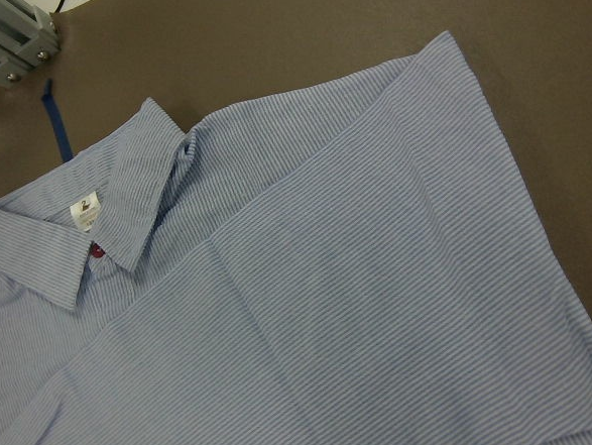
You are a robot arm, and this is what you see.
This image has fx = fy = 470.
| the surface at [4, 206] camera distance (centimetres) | 37.1 |
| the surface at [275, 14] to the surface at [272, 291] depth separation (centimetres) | 4.5 |
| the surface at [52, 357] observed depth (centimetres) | 33.0 |
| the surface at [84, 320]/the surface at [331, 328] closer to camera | surface at [331, 328] |
